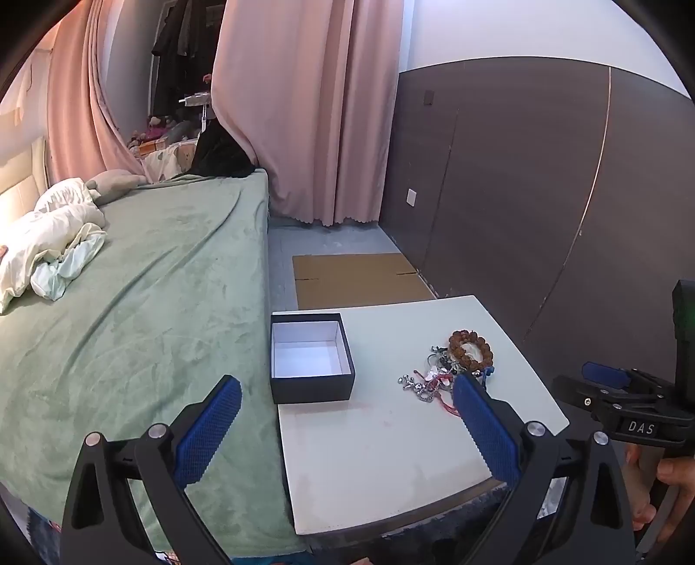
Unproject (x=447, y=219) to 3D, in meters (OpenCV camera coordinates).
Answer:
(0.477, -0.372, 1.175)

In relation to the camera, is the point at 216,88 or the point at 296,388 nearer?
the point at 296,388

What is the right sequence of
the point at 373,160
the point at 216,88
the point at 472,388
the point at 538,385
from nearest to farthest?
the point at 472,388, the point at 538,385, the point at 216,88, the point at 373,160

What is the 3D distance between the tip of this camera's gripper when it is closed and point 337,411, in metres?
0.236

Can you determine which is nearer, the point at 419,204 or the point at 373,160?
the point at 419,204

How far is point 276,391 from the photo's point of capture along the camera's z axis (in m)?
0.310

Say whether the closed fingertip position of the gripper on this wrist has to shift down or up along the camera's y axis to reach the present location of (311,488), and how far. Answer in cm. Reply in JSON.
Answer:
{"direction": "down", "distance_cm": 18.1}

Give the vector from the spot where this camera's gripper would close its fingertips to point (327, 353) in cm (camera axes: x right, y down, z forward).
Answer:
(-3.1, 5.2, 28.1)

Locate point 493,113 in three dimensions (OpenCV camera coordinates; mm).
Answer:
(567, -714, 740)

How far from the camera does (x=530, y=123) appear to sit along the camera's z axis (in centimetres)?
59.3

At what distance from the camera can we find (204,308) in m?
0.462

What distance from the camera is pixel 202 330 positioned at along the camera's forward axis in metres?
0.417

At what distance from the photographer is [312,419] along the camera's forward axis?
32.0 centimetres

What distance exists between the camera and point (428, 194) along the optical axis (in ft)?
4.276

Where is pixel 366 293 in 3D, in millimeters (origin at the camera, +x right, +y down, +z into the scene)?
(93, -21, 1313)

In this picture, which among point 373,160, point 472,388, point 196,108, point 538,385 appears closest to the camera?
point 472,388

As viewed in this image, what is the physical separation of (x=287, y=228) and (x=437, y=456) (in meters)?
1.770

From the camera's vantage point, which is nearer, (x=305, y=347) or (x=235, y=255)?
(x=305, y=347)

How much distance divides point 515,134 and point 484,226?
399 millimetres

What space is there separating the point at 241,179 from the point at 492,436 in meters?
1.450

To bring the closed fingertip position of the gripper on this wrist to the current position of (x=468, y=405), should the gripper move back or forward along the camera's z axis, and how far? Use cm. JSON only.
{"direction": "back", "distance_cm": 3.7}

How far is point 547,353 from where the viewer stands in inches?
26.66

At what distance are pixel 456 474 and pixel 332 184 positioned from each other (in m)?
1.675

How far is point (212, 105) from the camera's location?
1.069m

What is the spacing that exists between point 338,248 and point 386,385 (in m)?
1.358

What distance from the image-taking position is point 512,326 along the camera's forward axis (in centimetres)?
83.9

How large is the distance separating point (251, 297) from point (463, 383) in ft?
1.574
